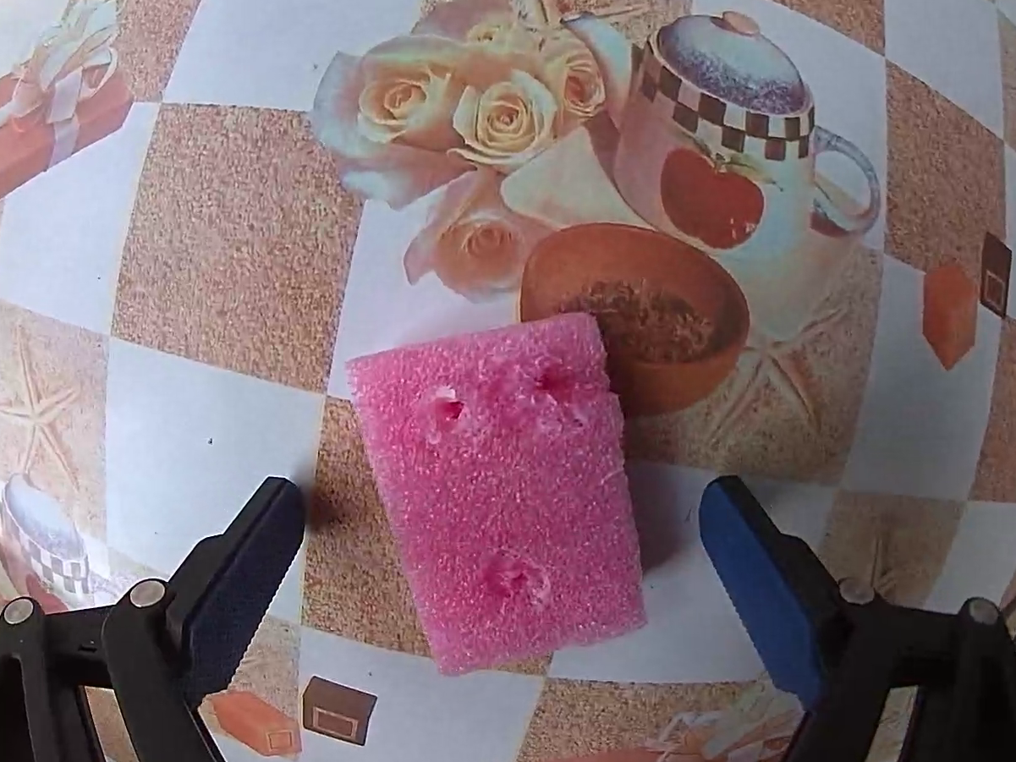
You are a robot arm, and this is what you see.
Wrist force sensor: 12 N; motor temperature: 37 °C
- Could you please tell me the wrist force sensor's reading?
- 12 N
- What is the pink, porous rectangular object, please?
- A piece of sponge
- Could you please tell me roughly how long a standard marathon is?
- A standard marathon is about 42.2 kilometres long.
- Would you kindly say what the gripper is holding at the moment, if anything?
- The gripper isn't holding anything; its jaws are open.
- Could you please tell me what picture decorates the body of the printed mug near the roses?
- It is decorated with a red apple.
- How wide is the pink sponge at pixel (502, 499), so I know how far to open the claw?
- approximately 45 millimeters
